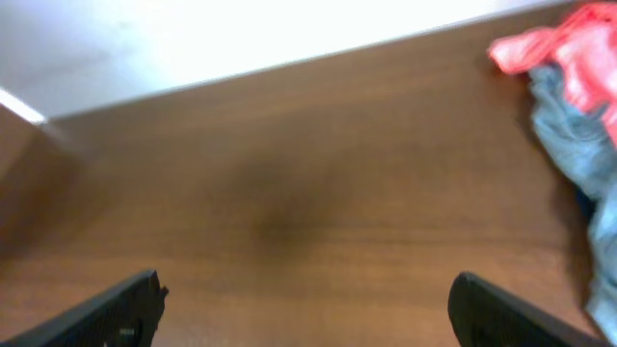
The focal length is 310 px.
Tell me the sideways offset of the grey-blue garment at 571,131 relative to the end effector. No need to be exact. Say it as you would aloud.
Right: thirty centimetres
Tell me how much farther the gripper must advance to line up with the grey-blue garment at 571,131. No need to be exact. Say it as you would aloud.
Twenty-seven centimetres
